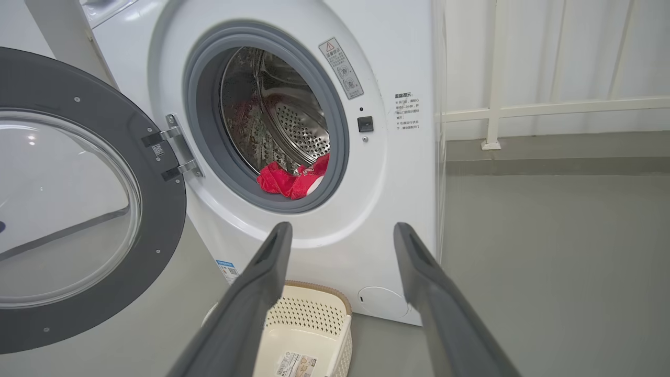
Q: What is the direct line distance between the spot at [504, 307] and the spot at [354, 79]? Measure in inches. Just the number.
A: 21.6
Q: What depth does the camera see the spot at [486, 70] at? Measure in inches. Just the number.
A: 34.8
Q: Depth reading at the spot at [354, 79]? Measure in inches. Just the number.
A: 13.2
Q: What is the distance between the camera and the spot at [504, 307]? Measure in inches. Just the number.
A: 20.8
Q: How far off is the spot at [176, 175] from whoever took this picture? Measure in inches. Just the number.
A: 19.8
